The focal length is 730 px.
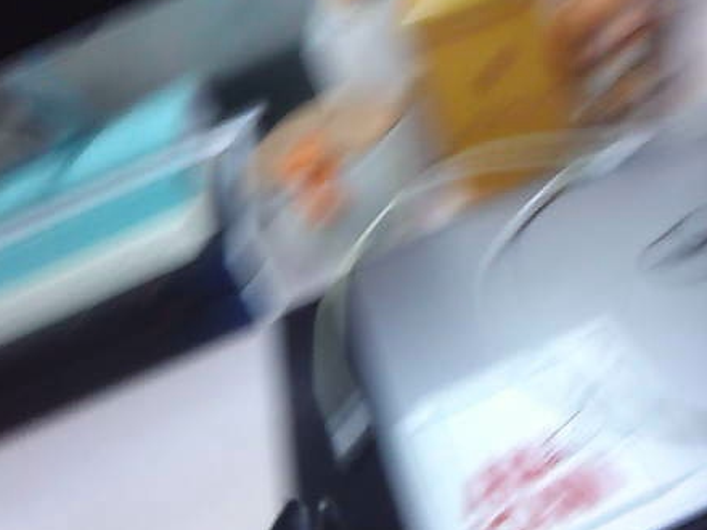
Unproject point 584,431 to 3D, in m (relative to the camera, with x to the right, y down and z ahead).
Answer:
(0.090, 0.065, 0.287)

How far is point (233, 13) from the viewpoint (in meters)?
0.64

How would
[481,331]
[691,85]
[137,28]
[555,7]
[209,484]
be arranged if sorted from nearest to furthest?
[481,331] < [209,484] < [555,7] < [691,85] < [137,28]

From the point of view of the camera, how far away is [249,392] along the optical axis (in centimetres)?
42.6

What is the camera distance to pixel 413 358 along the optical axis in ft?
1.17

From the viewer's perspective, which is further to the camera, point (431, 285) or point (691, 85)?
point (691, 85)

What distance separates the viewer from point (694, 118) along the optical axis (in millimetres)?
429

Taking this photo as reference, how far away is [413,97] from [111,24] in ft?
0.67

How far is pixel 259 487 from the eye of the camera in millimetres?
365

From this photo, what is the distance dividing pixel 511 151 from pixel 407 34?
10.5 cm

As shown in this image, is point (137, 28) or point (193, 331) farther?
point (137, 28)

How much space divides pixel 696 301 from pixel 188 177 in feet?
1.04

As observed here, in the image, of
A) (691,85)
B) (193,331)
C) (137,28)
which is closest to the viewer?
(193,331)

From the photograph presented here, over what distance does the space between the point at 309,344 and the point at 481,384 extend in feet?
0.44

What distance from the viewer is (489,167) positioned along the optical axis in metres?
0.48

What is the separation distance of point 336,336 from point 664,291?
0.18 metres

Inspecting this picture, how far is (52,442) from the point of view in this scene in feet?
1.51

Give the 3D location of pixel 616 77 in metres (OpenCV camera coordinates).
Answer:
(0.171, -0.122, 0.464)

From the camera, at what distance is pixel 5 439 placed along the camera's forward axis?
47.8cm

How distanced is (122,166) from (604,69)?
0.33 meters

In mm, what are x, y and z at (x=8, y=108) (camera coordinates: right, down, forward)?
(-269, -123, 580)

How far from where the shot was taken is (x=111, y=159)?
531mm

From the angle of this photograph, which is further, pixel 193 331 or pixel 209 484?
pixel 193 331
